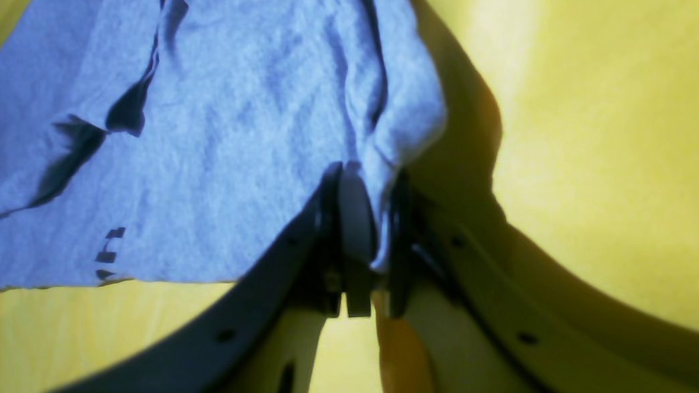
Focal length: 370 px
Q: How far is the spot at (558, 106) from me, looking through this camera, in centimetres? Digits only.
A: 9.9
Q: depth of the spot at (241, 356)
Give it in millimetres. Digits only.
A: 55
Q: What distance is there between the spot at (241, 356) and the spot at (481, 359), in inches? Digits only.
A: 1.5
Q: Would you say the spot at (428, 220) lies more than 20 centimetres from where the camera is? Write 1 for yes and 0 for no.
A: 0
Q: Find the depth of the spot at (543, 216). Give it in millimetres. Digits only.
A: 99
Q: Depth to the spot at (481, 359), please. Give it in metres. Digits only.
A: 0.060
